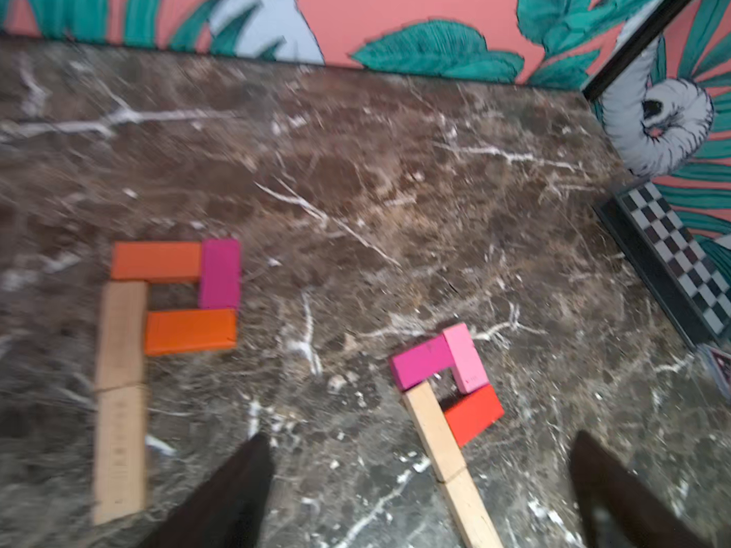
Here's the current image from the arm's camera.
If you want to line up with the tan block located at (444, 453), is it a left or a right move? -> Right
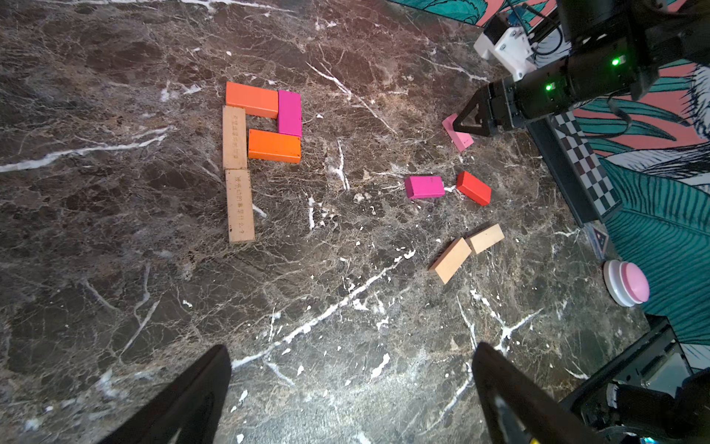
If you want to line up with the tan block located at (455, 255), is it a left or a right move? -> Right
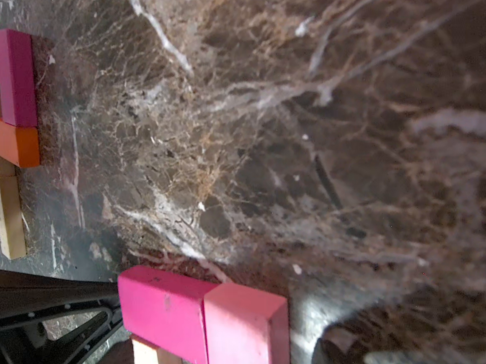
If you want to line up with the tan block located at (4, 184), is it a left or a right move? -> Left
